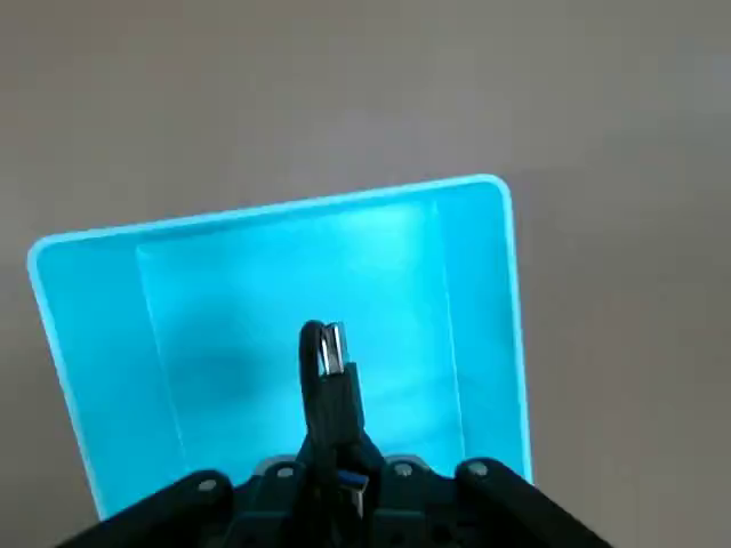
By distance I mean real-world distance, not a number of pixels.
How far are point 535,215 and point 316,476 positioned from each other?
0.898 ft

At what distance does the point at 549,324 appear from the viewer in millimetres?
346

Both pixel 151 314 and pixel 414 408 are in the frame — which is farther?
pixel 414 408

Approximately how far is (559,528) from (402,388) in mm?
261

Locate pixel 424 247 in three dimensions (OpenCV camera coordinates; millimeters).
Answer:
(42, -21, 325)

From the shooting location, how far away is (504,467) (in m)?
0.103

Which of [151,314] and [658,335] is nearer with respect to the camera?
[151,314]

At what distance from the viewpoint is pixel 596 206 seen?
0.335 meters

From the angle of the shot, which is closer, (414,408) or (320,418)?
(320,418)

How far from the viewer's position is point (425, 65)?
0.303m

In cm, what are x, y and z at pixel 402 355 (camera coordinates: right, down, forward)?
(2.7, 6.0, 33.6)

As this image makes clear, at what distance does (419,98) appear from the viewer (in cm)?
30.6

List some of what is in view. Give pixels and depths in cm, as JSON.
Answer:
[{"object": "plug", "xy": [332, 348], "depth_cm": 14.3}]

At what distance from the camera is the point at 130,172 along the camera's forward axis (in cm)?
29.1

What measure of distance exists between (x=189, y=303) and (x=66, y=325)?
3.59 inches

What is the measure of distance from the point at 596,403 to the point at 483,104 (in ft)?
0.842

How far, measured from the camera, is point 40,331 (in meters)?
0.302

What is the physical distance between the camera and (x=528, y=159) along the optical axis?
322 millimetres
